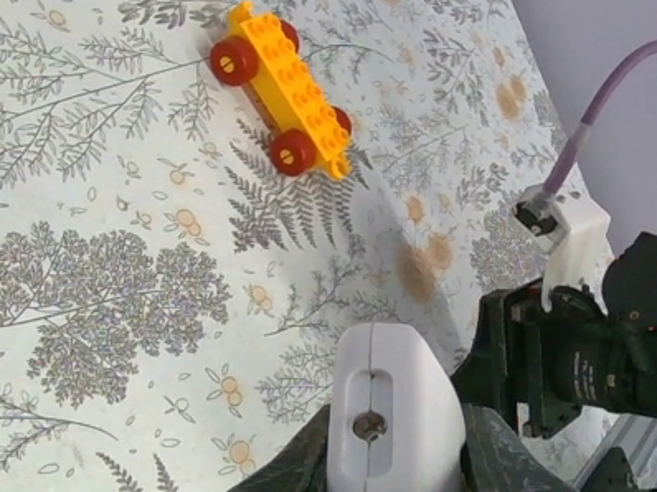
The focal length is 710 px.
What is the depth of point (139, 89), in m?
0.392
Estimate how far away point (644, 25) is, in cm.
76.1
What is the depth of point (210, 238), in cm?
40.4
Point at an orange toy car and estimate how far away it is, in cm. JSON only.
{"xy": [253, 60], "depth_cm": 43.1}
